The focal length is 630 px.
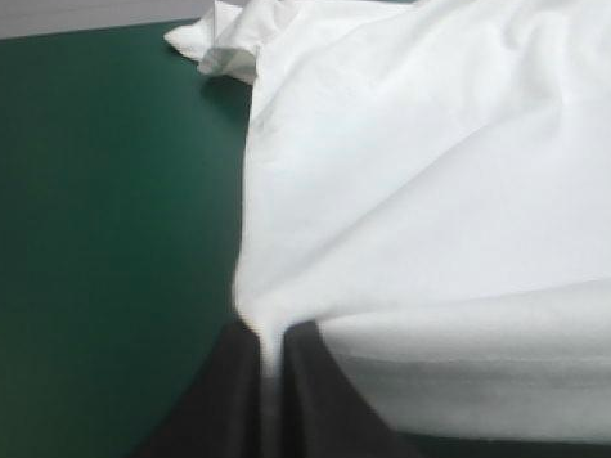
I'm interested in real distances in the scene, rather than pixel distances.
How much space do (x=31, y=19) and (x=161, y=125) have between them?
5.795 feet

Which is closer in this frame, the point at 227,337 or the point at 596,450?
the point at 227,337

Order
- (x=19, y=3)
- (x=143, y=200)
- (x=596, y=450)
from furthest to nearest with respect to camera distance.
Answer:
(x=19, y=3), (x=143, y=200), (x=596, y=450)

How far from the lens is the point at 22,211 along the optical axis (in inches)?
15.24

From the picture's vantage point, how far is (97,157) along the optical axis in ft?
1.38

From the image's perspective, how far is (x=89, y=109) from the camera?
0.46m

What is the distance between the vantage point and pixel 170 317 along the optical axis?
330 mm

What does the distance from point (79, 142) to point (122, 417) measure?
0.712 ft

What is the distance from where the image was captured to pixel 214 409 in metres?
0.09

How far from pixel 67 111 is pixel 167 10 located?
66.77 inches

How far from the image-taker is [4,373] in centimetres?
30.9

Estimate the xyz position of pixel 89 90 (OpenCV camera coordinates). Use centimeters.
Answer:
(-16.6, -10.7, 47.8)

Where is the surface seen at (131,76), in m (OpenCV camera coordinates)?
(-0.137, -0.121, 0.491)

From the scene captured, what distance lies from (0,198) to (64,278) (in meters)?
0.09

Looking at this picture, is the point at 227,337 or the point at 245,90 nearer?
the point at 227,337

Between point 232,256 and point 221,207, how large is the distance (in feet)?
0.14

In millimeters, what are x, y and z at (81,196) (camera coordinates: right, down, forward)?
(-142, -21, 395)

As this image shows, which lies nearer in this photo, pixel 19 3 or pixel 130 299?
pixel 130 299

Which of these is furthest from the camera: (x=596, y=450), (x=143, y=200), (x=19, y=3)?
(x=19, y=3)

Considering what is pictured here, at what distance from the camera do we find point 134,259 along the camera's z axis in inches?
14.10

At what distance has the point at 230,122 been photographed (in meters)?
0.45

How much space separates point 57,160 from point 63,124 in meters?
0.04

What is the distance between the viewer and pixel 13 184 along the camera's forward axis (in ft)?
1.33
